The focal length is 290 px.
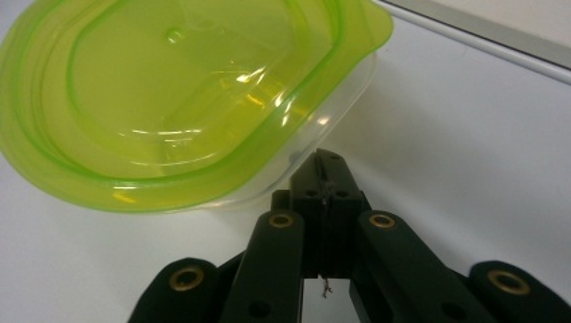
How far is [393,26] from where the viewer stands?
14.9 centimetres

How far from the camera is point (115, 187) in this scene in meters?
0.11

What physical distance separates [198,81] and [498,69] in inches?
5.60

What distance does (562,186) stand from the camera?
0.11 m

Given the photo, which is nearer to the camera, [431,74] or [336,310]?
[336,310]

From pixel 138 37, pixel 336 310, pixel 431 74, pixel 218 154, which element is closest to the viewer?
pixel 336 310

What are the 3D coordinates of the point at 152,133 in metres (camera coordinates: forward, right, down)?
(0.130, -0.059, -0.012)

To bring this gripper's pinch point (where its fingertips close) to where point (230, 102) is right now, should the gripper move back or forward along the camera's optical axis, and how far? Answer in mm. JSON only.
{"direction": "forward", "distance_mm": 19}

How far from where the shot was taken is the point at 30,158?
13.1cm

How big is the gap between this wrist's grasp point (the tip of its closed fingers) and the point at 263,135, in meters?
0.02

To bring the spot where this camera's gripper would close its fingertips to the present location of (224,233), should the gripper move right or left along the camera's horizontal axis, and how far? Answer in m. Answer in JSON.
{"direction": "left", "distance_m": 0.029}

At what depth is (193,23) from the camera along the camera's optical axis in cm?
17.2

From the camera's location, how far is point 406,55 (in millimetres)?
144

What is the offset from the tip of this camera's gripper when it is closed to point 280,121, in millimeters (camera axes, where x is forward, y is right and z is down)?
(6, -11, -22)

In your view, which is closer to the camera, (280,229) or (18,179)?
(280,229)

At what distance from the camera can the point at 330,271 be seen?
7.8 cm

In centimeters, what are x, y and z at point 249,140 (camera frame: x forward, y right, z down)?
(11.3, -1.3, -0.8)

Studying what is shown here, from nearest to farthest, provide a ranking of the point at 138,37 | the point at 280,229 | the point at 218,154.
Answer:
the point at 280,229 → the point at 218,154 → the point at 138,37

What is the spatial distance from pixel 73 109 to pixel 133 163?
6.3 cm

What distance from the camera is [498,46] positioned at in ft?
0.44

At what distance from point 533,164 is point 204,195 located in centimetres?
12.7

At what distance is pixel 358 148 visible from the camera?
0.415ft

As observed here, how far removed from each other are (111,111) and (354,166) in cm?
12.2

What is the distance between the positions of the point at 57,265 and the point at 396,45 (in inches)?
7.30

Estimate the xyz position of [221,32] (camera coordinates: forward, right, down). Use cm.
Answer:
(16.5, -3.6, -7.3)

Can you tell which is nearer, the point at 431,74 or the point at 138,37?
the point at 431,74
